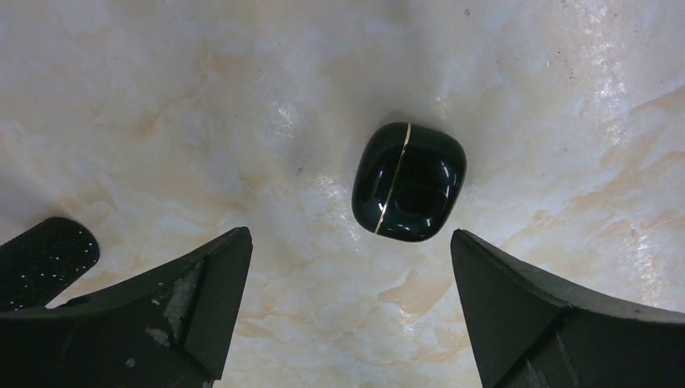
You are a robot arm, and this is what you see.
Query: Would a 2cm slot accommodate the charging case widthwise? Answer yes or no.
Result: No
Query: What's the camera's distance to the charging case (cm)? Answer in a sentence.
Result: It's 14.4cm away.
